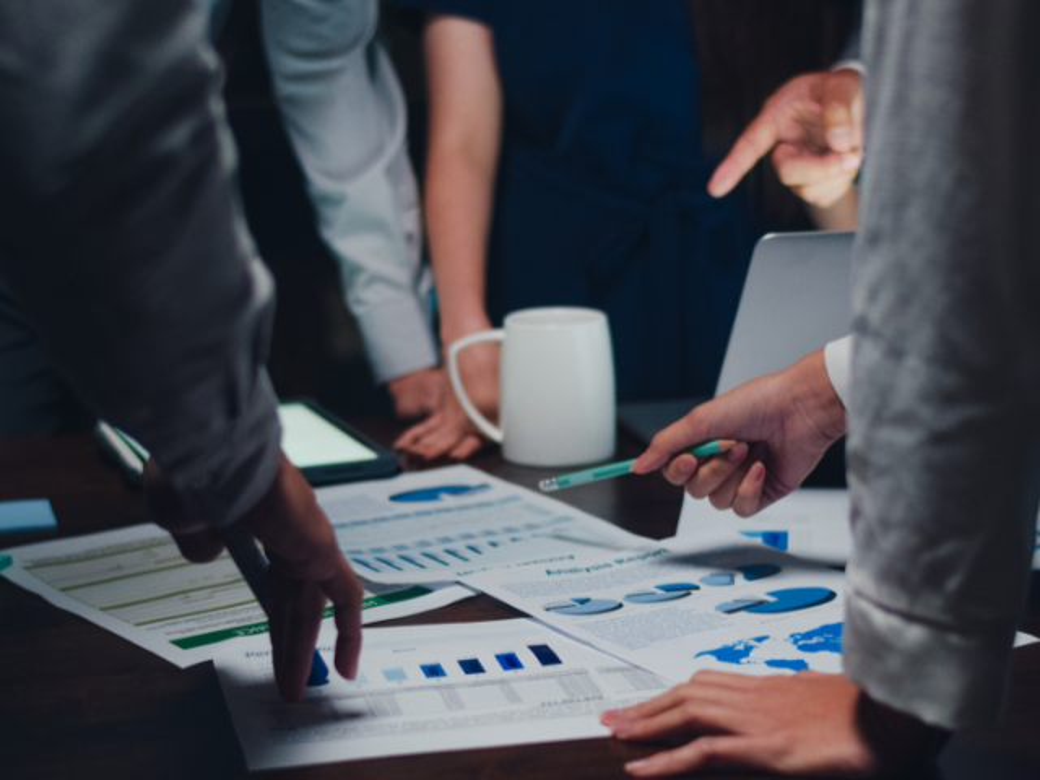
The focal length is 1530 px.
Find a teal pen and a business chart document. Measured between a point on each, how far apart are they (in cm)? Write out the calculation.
Teal pen: at (626, 467), depth ≈ 99.2 cm
Business chart document: at (429, 696), depth ≈ 78.6 cm
Difference across the image ≈ 15.8 cm
Depth difference = 99.2 - 78.6 = 20.6 cm
Distance = √(difference across the image² + depth difference²) = √(15.8² + 20.6²) = 26.0 cm
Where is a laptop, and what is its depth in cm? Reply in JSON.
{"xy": [772, 319], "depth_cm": 103.4}
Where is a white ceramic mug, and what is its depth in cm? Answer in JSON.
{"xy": [550, 387], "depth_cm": 112.9}
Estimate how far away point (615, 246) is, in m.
1.437
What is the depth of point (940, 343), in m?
0.647
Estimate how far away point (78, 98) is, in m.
0.622
